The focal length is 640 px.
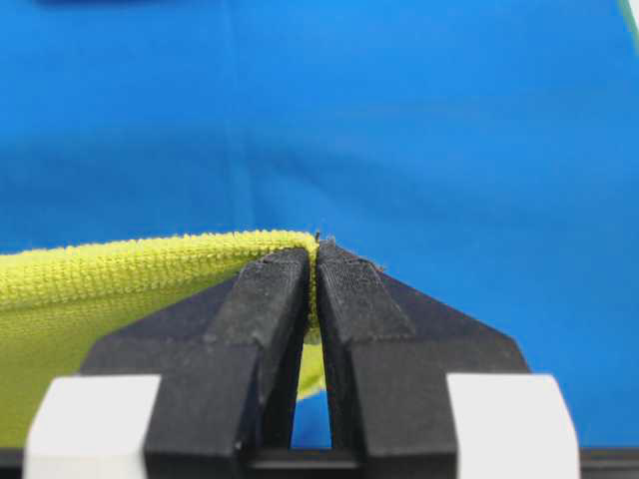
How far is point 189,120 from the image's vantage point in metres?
0.309

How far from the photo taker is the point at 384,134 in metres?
0.307

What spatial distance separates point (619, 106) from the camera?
319 millimetres

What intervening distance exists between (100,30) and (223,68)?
7.1 centimetres

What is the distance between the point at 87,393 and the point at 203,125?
0.249 meters

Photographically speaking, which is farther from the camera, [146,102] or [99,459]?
[146,102]

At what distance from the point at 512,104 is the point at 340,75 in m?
0.087

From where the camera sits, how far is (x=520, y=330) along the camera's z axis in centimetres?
26.9

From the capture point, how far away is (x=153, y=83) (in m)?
0.320

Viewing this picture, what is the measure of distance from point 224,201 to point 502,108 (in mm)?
145

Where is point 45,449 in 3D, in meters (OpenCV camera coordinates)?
(-0.027, 0.022, 0.064)

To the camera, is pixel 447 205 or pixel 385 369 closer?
pixel 385 369

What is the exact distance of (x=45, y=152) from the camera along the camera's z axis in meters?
0.300

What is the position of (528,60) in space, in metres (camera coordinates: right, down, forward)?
(0.115, -0.091, 0.331)

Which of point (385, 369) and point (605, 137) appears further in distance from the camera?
point (605, 137)

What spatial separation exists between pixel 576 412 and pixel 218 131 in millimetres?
201

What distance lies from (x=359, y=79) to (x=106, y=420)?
0.277 meters

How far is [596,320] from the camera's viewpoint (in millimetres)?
271

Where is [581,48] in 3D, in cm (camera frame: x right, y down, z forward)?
(14.5, -9.9, 33.6)

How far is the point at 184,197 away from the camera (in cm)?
29.1

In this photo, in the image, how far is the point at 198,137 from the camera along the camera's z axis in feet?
0.999
